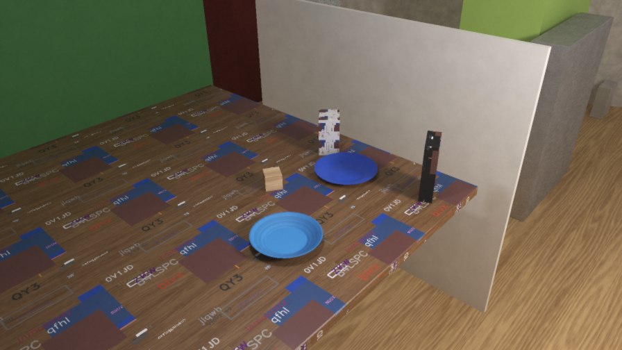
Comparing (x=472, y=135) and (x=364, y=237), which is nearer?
(x=364, y=237)

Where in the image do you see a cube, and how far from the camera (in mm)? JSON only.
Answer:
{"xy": [272, 179], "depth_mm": 1301}

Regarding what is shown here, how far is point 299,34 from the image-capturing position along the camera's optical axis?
1953 mm

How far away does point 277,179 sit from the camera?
4.280 ft

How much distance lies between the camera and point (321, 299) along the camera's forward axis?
0.981 m

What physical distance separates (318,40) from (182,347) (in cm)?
133.9

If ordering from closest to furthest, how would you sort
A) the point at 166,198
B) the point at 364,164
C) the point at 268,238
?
1. the point at 268,238
2. the point at 166,198
3. the point at 364,164

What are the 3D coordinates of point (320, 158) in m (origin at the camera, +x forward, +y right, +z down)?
(1.433, 0.028, -0.048)

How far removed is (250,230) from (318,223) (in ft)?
0.526

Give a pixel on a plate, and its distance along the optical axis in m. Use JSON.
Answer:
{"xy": [346, 168], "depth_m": 1.409}

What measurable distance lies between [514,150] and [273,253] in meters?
0.883

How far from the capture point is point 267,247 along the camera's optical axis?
1113 millimetres

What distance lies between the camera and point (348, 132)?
6.511 ft

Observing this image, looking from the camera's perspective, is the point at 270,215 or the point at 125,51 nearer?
the point at 270,215

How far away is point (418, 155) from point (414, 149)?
0.086 ft

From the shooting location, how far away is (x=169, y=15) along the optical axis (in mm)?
1752

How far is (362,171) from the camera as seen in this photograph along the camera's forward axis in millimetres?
1395

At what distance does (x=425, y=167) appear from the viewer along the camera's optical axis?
1212mm

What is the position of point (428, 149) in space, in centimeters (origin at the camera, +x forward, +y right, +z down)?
(118.6, 28.6, -6.2)

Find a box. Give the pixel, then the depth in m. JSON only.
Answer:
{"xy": [328, 132], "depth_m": 1.442}
